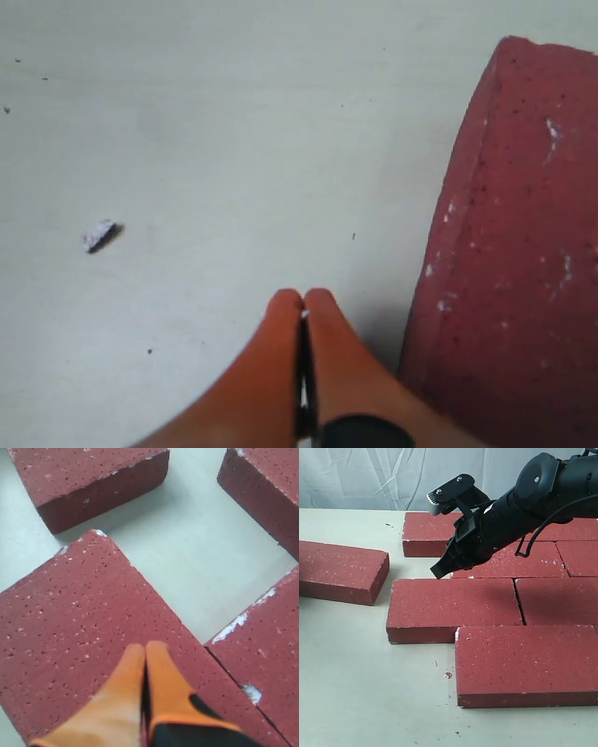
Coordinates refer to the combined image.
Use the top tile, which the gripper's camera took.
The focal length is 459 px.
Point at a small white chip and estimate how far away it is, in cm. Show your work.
Location: (98, 236)
Opposite edges: (84, 248), (117, 222)
Apparent size = sqrt((117 - 84)^2 + (248 - 222)^2) = 42 px
Actual size: about 1.5 cm
Depth = focal length * actual size / apparent size = 459 * 1.5 / 42 = 16.4 cm
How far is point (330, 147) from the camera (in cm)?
18.5
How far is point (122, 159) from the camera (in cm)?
19.1
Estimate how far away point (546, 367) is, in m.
0.104
